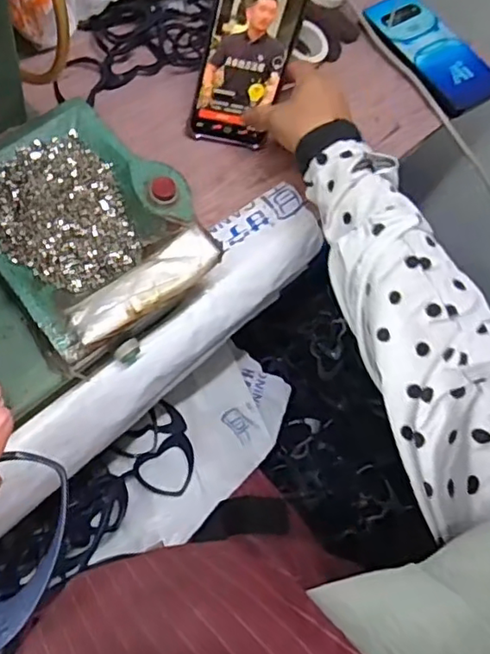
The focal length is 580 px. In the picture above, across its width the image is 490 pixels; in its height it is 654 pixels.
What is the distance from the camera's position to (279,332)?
1.050 meters

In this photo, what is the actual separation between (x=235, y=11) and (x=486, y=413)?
364 millimetres

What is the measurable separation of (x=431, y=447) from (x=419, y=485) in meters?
0.024

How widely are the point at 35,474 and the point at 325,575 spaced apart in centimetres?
24.2

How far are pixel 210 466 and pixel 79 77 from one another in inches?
16.96

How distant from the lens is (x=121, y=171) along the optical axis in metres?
0.454

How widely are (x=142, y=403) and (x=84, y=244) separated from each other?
0.146 meters

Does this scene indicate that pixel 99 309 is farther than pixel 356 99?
No

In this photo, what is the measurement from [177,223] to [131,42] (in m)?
0.255

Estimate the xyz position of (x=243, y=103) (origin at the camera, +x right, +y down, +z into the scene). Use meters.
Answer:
(-0.004, -0.214, 0.531)

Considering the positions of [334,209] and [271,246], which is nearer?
[334,209]

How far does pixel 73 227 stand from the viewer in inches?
17.00

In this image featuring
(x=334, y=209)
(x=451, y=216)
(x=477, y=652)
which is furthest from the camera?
(x=451, y=216)

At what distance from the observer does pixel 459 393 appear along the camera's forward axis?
370 mm

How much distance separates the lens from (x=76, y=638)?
0.316 metres

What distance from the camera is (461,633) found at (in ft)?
0.883

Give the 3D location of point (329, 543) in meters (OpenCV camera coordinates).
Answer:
(0.113, 0.324, 0.994)

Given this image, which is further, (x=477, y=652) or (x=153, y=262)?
(x=153, y=262)

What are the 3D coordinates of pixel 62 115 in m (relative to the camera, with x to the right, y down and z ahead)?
(-0.157, -0.183, 0.453)

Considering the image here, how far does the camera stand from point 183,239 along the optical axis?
0.446 m

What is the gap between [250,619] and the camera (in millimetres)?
291

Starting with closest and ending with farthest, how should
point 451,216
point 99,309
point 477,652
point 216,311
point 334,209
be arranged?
point 477,652, point 99,309, point 334,209, point 216,311, point 451,216

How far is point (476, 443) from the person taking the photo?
0.337m
